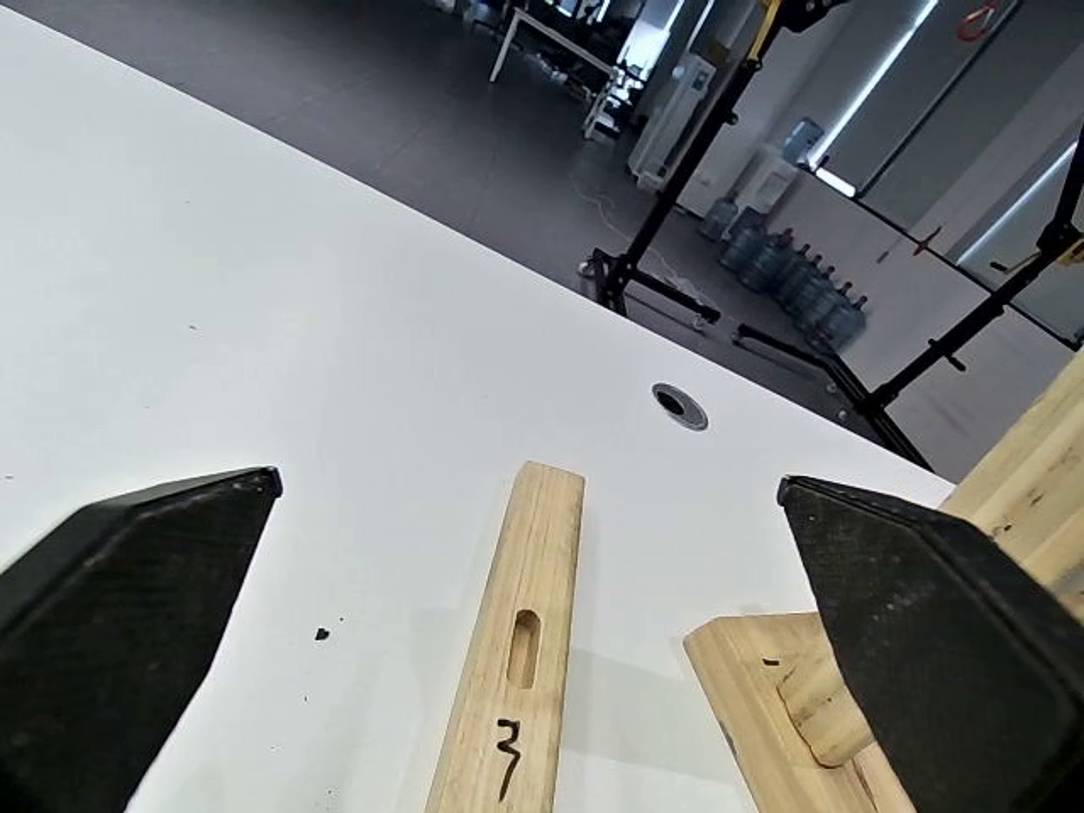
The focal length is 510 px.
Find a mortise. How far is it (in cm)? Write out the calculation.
Pixel: (525, 634)
Edge pixels: (519, 686), (530, 611)
Size in the image = √((530 - 519)² + (686 - 611)²) = 76 px
True size ≈ 2.9 cm
Distance from the camera = focal length × true size / size in the image = 510 × 2.9 / 76 = 19.5 cm
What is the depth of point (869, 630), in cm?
7.3
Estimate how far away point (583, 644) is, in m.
0.231
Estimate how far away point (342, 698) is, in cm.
17.2
